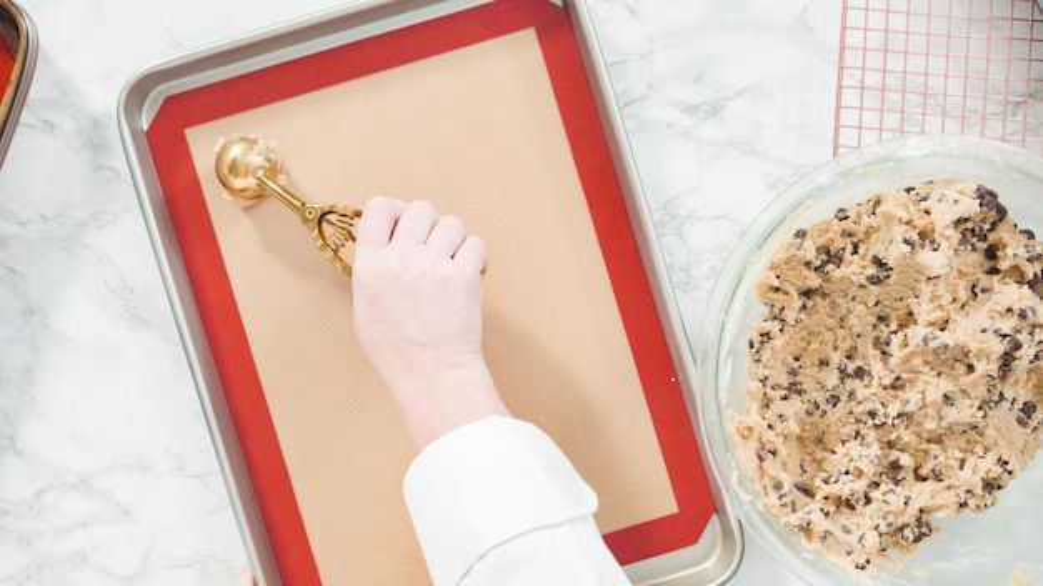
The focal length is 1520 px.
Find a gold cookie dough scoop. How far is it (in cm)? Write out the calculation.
Position in the image: (264, 177)
Opposite edges: (220, 145), (350, 243)
Size in the image = sqrt((350 - 220)^2 + (243 - 145)^2) = 163 px
Physical size ≈ 10.8 cm
Distance = focal length * physical size / size in the image = 1520 * 10.8 / 163 = 100.7 cm
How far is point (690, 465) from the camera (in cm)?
103.6
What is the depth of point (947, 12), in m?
1.092
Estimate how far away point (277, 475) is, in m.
1.030
